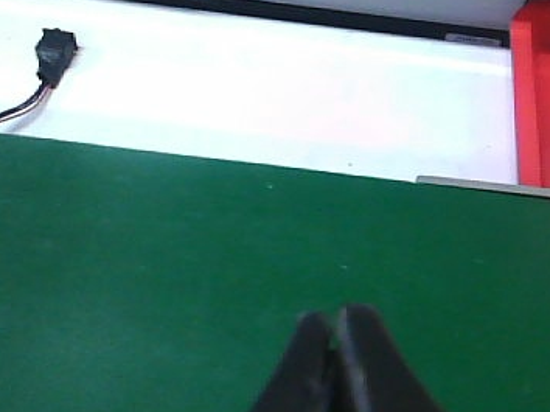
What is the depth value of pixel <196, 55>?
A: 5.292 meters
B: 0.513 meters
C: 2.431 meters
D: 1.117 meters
B
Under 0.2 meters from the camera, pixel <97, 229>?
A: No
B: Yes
A
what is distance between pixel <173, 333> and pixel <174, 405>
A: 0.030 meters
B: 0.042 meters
A
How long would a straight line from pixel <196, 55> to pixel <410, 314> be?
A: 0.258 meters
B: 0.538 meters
A
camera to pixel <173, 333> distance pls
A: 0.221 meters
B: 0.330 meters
B
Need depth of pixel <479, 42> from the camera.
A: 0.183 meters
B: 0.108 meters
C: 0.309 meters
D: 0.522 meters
D
